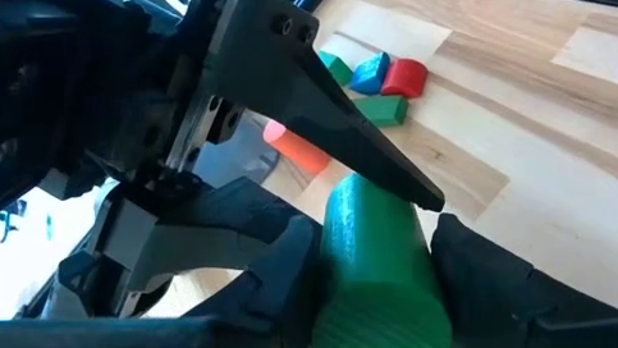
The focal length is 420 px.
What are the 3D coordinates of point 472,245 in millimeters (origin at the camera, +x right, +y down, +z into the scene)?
(34, 15, 84)

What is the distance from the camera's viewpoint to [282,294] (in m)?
0.067

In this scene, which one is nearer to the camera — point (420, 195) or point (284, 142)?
point (420, 195)

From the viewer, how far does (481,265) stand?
7.4 centimetres

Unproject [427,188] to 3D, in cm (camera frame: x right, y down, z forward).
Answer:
(3.6, 0.4, 12.2)

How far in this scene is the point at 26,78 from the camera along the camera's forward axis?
101mm

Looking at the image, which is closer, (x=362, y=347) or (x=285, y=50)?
(x=362, y=347)

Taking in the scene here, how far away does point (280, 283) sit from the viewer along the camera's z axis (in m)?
0.070

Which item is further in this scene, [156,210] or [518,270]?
[156,210]

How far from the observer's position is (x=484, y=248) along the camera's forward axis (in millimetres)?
82

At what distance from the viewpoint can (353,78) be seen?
0.390 m

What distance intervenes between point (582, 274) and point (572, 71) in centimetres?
13.9

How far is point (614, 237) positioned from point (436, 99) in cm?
16.7

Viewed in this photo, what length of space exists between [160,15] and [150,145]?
0.129ft

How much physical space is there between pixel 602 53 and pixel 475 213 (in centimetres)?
13.5

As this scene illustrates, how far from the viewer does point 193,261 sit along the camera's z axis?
0.135m

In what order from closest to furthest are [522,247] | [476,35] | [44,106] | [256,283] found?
[256,283] → [44,106] → [522,247] → [476,35]

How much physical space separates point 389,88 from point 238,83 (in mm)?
256

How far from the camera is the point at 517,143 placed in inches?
10.68

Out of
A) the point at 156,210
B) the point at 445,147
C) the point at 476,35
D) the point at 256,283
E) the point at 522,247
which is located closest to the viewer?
the point at 256,283

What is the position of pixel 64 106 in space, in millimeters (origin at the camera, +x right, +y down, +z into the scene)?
(-69, -19, 120)

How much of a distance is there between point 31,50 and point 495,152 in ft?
0.867

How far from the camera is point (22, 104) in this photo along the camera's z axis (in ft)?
0.334
